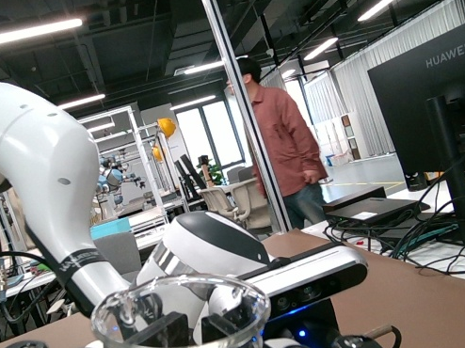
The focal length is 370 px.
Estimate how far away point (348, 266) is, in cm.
22.4
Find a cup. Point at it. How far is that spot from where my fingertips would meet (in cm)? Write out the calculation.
Where the fingertips would meet: pixel (197, 318), depth ≈ 16.4 cm
Cup: pixel (180, 337), depth ≈ 13.4 cm
Ahead = object depth - fingertip depth = 13.4 - 16.4 = -3.0 cm
Right of the fingertips ≈ -0.4 cm
Down from the fingertips ≈ -0.4 cm
Straight-line distance = √(ahead² + right² + down²) = √((-3.0)² + (-0.4)² + (-0.4)²) = 3.1 cm
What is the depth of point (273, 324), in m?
0.225
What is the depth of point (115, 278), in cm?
41.7
